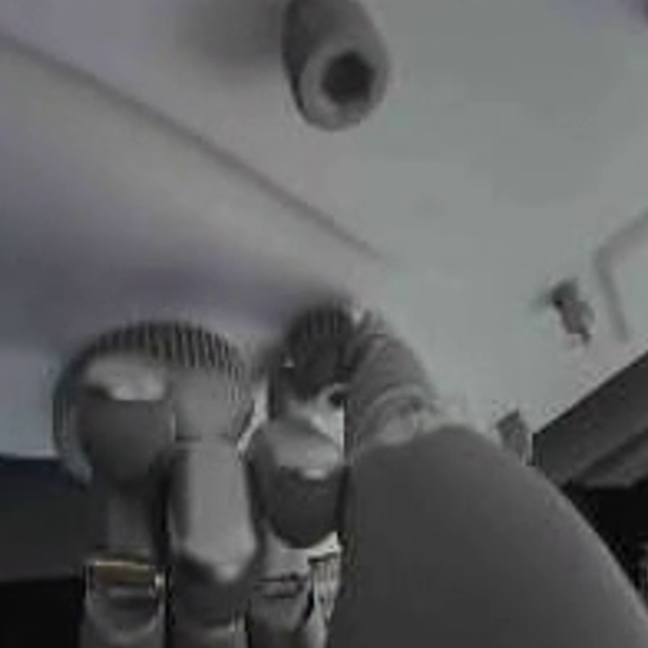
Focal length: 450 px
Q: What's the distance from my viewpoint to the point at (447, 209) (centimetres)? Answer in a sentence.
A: The depth is 10.2cm.
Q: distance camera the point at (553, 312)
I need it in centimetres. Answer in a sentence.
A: The point at (553, 312) sits about 18.0cm away.
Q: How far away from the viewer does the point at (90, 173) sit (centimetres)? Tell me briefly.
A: 8.0cm from the camera.
